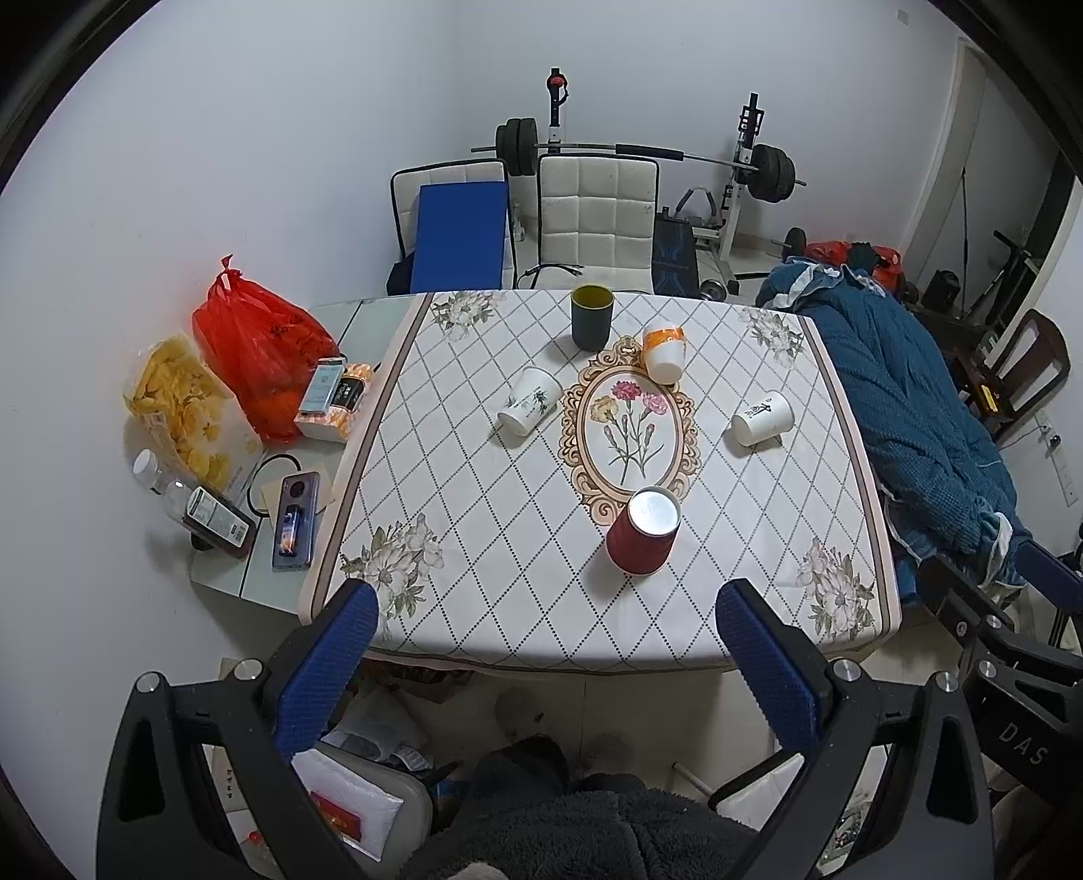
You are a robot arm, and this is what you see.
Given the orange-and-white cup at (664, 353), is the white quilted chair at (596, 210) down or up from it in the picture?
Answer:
up
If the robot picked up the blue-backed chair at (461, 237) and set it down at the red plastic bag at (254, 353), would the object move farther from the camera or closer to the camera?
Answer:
closer
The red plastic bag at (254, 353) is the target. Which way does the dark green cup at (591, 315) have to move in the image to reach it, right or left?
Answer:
left
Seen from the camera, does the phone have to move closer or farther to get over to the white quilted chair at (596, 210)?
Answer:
farther
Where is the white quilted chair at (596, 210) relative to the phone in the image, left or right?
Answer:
right
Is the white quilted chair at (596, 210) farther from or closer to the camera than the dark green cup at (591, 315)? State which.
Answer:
farther
